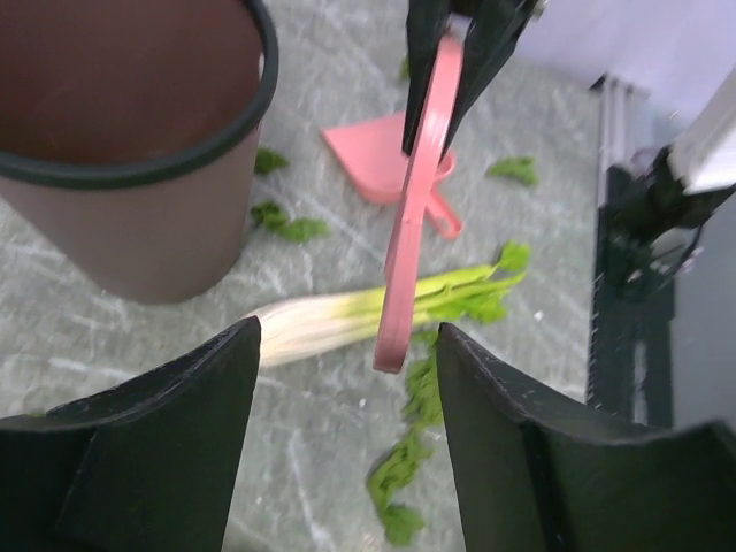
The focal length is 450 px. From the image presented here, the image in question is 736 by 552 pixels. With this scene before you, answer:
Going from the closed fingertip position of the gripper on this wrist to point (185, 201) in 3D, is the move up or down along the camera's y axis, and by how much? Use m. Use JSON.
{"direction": "up", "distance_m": 0.063}

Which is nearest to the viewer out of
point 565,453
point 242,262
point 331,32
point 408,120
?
point 565,453

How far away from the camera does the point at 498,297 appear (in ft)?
1.686

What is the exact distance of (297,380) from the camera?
0.442m

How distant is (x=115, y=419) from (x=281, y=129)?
0.523 metres

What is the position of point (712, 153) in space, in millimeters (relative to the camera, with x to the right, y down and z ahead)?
(338, -123, 435)

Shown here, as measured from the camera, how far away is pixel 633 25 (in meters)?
0.673

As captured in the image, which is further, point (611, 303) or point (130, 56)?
point (611, 303)

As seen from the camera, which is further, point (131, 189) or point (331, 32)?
point (331, 32)

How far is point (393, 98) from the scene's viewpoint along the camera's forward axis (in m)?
0.609

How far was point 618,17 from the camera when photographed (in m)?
0.667

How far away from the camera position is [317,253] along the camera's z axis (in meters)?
0.496

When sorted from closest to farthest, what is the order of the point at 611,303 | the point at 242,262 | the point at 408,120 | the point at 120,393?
the point at 120,393 < the point at 408,120 < the point at 242,262 < the point at 611,303

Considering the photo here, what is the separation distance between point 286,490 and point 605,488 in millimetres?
403

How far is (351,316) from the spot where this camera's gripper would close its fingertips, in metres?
0.297

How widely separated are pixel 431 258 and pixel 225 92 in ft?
0.954

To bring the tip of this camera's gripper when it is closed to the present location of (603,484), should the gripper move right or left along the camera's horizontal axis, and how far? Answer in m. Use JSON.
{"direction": "right", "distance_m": 0.033}

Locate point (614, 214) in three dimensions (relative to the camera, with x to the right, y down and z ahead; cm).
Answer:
(34.4, -8.9, 62.0)

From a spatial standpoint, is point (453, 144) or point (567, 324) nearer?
point (567, 324)

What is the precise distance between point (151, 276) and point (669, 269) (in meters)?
0.630

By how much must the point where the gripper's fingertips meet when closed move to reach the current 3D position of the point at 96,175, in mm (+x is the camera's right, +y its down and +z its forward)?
(-120, -66, 58)

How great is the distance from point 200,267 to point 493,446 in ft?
1.134

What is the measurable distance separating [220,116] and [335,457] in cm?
31.9

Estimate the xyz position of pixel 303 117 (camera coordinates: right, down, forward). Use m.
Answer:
(-0.079, -0.200, 0.558)

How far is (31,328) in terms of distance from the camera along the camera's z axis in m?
0.397

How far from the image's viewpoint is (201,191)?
0.265 m

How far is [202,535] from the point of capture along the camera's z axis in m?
0.101
